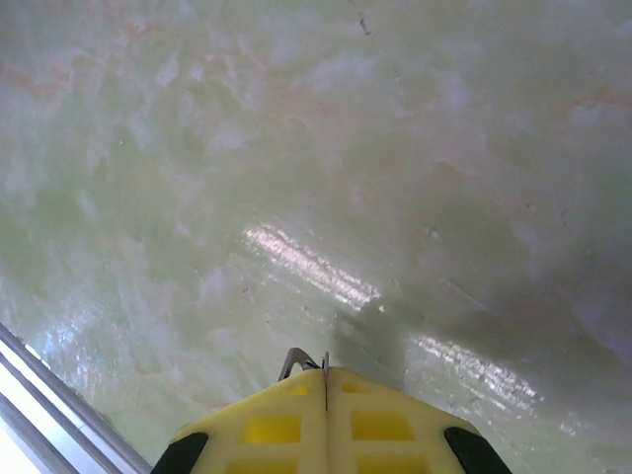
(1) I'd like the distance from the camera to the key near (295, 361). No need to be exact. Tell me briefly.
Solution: In this image, the depth of the key near (295, 361) is roughly 14cm.
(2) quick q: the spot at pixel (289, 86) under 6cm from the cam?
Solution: no
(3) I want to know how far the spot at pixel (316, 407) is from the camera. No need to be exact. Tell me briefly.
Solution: The camera is separated from the spot at pixel (316, 407) by 7cm.
